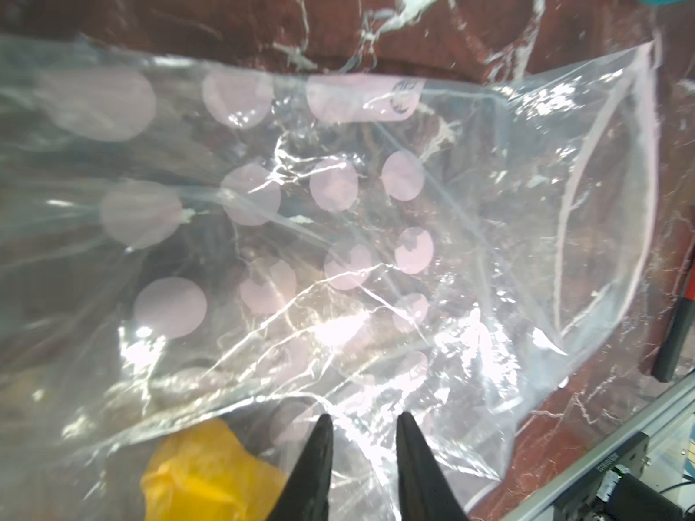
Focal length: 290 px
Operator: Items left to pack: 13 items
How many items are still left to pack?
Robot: There are 13 items left to pack.
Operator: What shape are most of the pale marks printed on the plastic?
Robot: Round dots
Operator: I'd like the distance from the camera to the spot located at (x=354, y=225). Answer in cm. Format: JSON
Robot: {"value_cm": 15.9}
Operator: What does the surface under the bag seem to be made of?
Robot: It looks like reddish-brown marble or a marble-patterned material.
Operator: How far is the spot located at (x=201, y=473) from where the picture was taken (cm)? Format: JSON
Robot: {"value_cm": 13.0}
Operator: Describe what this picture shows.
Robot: A clear plastic bag with pale pink dots lies on a reddish-brown marbled surface, with a crumpled yellow item near the dark gripper fingers.
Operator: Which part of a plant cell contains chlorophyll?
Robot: The chloroplast
